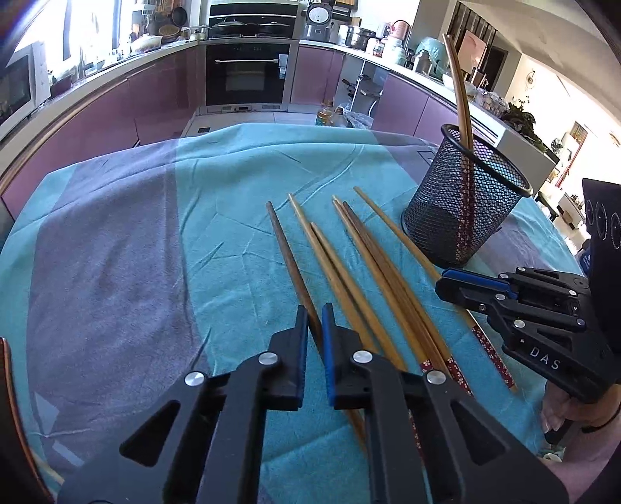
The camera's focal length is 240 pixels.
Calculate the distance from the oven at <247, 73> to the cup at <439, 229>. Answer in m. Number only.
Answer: 2.315
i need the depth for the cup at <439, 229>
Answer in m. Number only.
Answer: 0.156
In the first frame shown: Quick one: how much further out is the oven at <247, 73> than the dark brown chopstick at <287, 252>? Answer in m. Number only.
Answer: 1.531
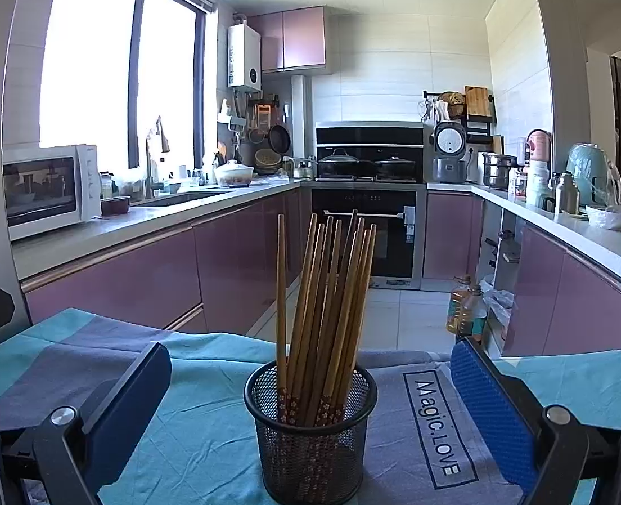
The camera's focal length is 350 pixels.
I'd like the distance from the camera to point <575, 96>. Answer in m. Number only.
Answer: 1.262
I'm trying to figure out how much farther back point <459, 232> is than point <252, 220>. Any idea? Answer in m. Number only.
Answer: 0.531
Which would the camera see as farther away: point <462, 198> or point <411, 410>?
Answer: point <462, 198>
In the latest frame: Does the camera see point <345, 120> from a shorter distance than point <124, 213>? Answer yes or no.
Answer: no
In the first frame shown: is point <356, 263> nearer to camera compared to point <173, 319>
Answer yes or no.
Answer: no
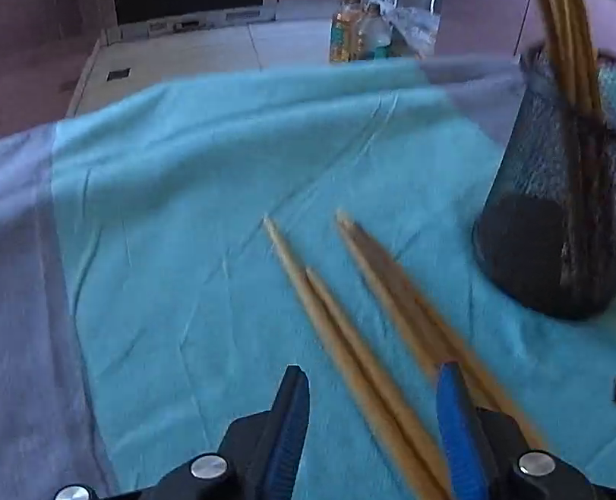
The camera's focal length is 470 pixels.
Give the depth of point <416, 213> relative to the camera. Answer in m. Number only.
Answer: 0.211
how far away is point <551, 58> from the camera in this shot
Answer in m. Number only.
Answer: 0.144
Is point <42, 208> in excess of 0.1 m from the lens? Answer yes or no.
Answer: yes
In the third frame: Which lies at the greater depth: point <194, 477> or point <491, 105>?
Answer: point <491, 105>
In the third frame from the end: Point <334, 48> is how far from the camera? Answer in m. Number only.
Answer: 1.532
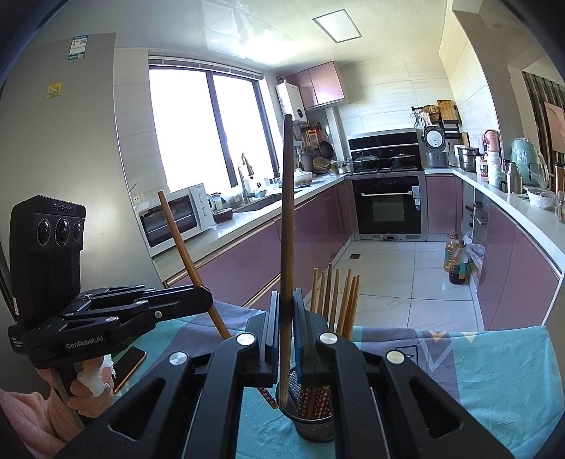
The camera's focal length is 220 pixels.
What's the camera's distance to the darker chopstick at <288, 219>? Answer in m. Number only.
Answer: 0.094
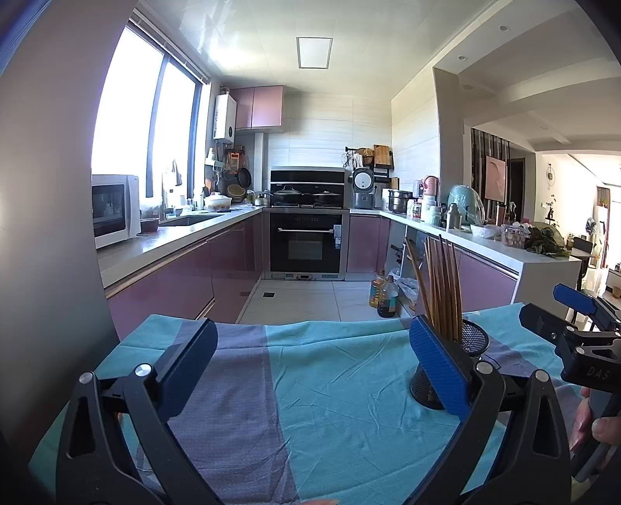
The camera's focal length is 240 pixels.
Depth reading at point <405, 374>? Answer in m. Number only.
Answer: 0.307
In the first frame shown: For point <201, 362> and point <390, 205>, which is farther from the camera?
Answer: point <390, 205>
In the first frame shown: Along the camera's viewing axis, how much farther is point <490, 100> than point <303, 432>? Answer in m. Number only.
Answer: 0.537
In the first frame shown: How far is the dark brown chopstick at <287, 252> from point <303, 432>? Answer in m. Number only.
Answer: 0.107
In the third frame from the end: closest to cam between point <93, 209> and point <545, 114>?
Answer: point <545, 114>
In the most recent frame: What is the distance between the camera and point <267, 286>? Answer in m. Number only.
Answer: 2.419
